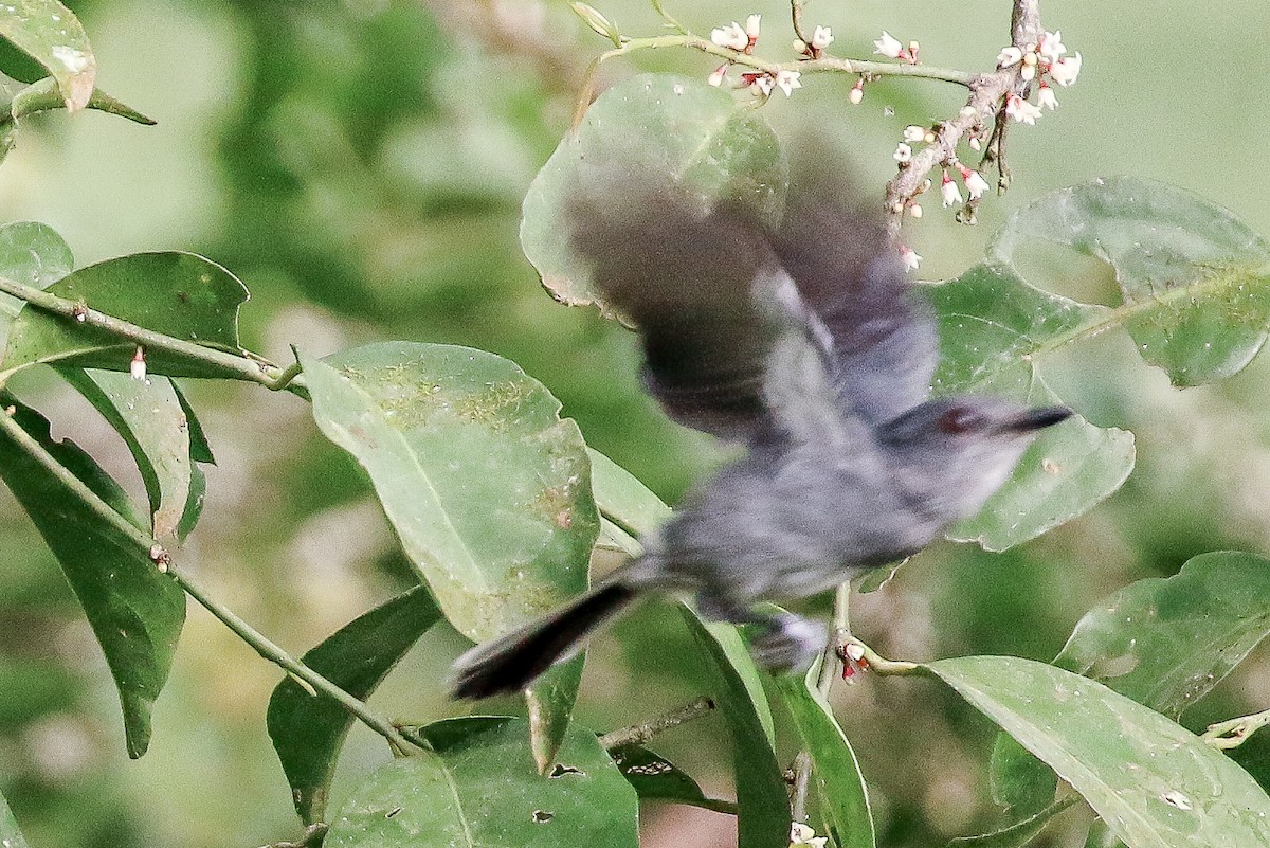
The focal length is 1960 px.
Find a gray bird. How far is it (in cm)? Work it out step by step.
Position in the image: (794, 408)
Opposite edges: (707, 616), (839, 204)
Apparent span = sqrt((839 - 707)**2 + (616 - 204)**2) = 433 px
Real span ~ 9.1 cm
Depth = focal length * real span / apparent span = 1960 * 9.1 / 433 = 41.2 cm
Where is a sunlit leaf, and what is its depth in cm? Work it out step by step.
Position in the image: (469, 486)
Opposite edges: (385, 345), (576, 692)
Apparent span = sqrt((576 - 385)**2 + (692 - 345)**2) = 396 px
Real span ~ 6.8 cm
Depth = focal length * real span / apparent span = 1960 * 6.8 / 396 = 33.7 cm
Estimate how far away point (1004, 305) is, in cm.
44.8
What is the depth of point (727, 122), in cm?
45.1
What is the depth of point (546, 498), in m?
0.34
